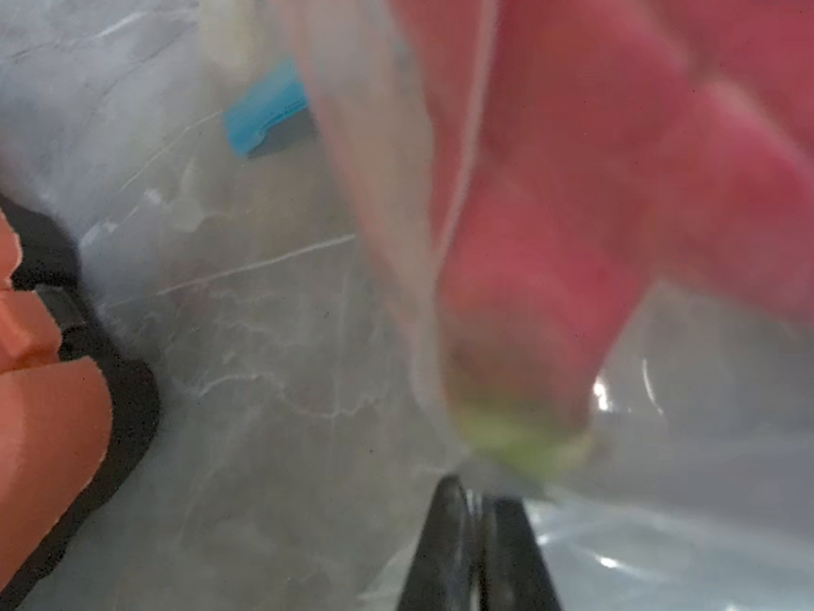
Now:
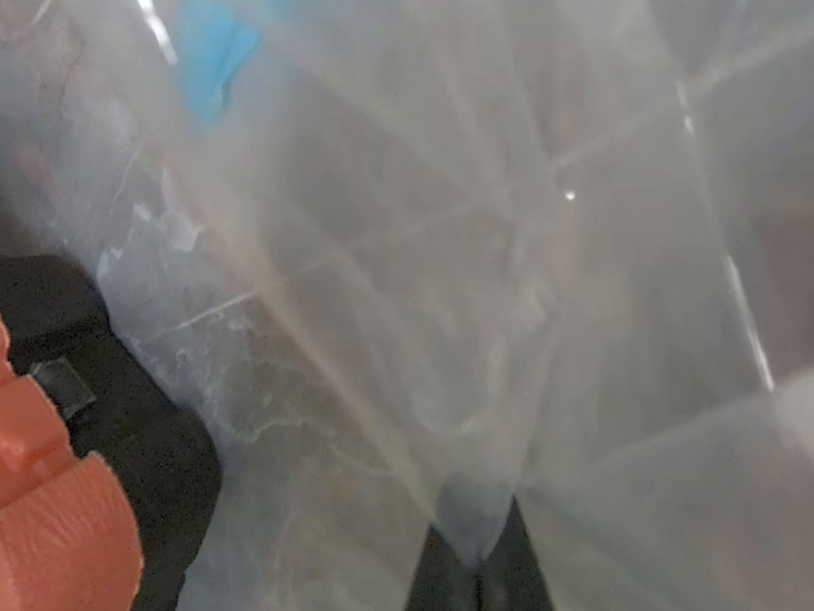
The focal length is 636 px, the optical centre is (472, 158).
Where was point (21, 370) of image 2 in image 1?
[24, 286]
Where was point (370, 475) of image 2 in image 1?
[309, 418]
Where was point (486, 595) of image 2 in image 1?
on the gripper
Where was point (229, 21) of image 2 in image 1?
[287, 72]
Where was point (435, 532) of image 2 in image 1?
on the gripper
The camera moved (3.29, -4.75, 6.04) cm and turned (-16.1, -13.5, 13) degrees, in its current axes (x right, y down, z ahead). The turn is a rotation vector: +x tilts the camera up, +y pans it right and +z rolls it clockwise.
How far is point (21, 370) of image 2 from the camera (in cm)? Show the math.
Match in image 1: (24, 286)
Lens distortion: small, but non-square pixels can throw off triangulation
Depth by eye ≈ 16.1 cm
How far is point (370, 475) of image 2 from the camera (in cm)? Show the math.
Match in image 1: (309, 418)
Lens distortion: small, but non-square pixels can throw off triangulation
Depth by eye ≈ 14.5 cm
